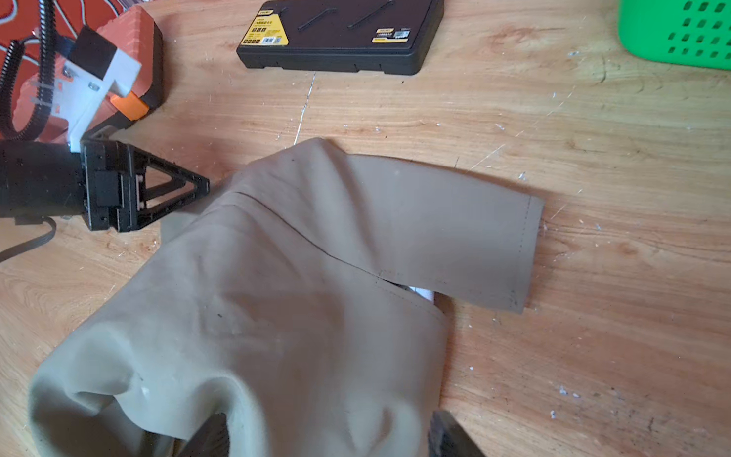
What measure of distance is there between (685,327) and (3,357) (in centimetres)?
65.2

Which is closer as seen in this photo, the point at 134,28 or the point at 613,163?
the point at 613,163

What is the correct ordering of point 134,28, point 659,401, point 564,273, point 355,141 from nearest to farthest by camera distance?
1. point 659,401
2. point 564,273
3. point 355,141
4. point 134,28

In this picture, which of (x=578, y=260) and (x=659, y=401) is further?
(x=578, y=260)

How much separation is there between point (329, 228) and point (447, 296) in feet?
0.335

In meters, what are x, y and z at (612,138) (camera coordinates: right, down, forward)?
(0.184, -0.063, 0.275)

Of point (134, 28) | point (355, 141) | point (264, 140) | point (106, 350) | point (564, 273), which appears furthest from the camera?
point (134, 28)

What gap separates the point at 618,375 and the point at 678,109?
0.624ft

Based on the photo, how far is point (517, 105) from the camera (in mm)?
310

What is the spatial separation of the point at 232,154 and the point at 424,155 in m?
0.230

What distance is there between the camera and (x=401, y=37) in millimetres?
353

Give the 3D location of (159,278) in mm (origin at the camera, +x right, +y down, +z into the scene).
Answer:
(-131, 29, 197)

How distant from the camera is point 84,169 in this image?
0.254 meters

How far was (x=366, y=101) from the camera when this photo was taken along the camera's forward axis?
1.205 ft

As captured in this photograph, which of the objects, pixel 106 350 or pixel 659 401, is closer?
pixel 106 350

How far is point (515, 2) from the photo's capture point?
0.366 m

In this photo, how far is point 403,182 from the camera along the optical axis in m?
0.282

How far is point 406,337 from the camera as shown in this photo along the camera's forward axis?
0.752ft

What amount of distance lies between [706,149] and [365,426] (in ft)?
0.943

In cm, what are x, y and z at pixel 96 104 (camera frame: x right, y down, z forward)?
(-23.6, -10.1, 27.1)

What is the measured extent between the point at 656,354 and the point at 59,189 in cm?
43.0

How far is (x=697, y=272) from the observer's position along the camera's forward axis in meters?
0.224

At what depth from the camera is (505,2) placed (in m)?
0.370
